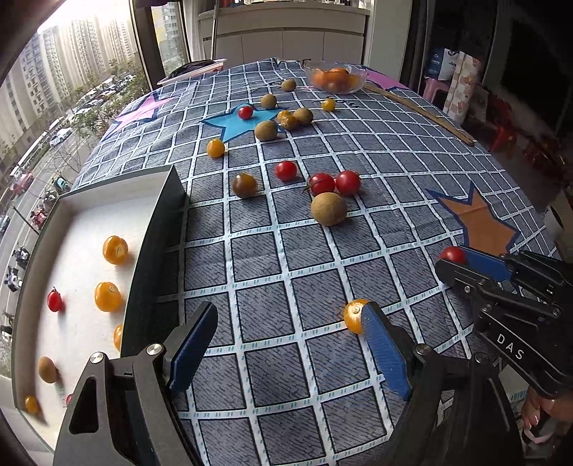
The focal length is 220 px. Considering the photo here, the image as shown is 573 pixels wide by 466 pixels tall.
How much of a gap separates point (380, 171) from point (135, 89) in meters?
4.438

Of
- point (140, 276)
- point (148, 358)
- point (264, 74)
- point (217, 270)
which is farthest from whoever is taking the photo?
point (264, 74)

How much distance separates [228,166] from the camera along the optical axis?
21.7cm

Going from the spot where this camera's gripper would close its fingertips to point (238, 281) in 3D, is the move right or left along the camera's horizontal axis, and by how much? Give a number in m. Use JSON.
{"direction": "left", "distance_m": 0.036}

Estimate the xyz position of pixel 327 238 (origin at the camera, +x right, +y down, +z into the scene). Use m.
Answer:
(0.029, -0.006, 0.169)

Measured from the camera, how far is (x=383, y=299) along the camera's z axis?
0.463ft

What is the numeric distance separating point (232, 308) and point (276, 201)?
0.095 m

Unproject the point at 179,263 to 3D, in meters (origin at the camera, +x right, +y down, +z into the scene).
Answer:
(-0.086, 0.013, 0.157)

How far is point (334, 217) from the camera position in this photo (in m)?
0.162

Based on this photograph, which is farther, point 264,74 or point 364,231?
point 264,74

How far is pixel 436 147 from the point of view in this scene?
253 millimetres

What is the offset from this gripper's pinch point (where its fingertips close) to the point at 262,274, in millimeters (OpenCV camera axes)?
(-19, -15, 22)

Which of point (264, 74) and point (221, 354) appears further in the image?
point (264, 74)

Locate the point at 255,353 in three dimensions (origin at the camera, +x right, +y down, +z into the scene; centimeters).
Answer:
(-2.1, 6.6, 12.5)

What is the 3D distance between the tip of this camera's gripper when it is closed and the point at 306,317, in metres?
0.017

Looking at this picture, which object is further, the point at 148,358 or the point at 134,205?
the point at 134,205

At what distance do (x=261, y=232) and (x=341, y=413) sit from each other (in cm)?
14.0

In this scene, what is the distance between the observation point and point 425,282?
0.481 ft

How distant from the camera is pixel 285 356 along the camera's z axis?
124mm

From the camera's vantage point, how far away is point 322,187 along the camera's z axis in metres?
0.180

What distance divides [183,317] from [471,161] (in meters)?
0.419

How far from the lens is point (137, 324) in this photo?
0.109m

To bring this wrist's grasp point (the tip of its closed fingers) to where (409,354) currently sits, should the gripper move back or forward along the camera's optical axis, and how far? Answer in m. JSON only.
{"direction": "back", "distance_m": 0.062}

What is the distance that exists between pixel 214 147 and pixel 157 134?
0.162 metres

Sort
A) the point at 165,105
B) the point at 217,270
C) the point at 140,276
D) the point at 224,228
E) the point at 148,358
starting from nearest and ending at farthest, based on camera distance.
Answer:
the point at 148,358
the point at 140,276
the point at 217,270
the point at 224,228
the point at 165,105

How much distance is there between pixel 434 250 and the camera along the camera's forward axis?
16.2 centimetres

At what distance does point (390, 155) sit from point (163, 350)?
27.7 centimetres
